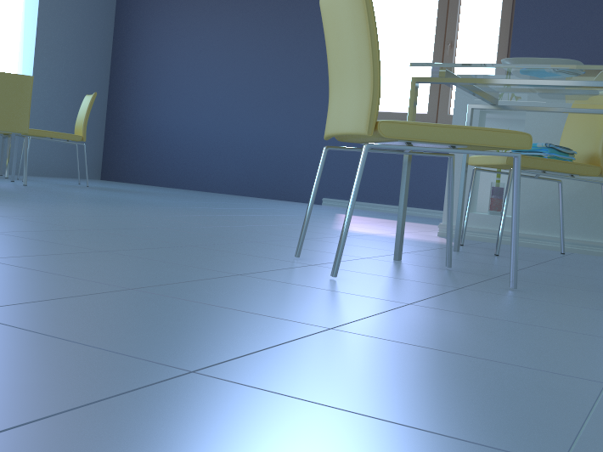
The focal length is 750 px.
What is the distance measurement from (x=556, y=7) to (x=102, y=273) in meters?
4.93

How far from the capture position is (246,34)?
674 centimetres

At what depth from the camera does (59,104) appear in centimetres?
696

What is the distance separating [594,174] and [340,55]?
1.43 m

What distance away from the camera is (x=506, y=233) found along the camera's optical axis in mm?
3516

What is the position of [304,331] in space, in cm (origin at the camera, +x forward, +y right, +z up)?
(110, 0, -15)

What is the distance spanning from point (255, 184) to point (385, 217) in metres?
1.80

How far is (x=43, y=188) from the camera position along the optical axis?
4.70 m

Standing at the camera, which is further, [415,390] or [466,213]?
[466,213]

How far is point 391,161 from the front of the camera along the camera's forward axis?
612cm

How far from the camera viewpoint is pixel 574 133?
309 centimetres

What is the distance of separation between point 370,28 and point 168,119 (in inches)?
224

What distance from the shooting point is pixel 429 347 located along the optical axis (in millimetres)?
1074

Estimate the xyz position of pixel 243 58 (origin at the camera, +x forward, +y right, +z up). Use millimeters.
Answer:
(6764, -527, 1520)

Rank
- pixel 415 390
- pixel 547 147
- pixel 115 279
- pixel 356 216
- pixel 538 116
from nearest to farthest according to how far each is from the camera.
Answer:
pixel 415 390
pixel 115 279
pixel 547 147
pixel 538 116
pixel 356 216

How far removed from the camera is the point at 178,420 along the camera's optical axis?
0.67 metres

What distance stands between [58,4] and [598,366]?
670cm

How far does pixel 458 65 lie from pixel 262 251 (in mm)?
773

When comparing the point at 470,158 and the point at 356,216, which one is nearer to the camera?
the point at 470,158

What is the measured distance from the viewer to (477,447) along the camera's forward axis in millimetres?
676

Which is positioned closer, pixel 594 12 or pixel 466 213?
pixel 466 213

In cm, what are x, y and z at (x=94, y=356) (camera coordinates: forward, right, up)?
(85, -23, -15)

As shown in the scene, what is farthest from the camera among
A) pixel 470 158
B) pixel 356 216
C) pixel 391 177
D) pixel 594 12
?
pixel 391 177
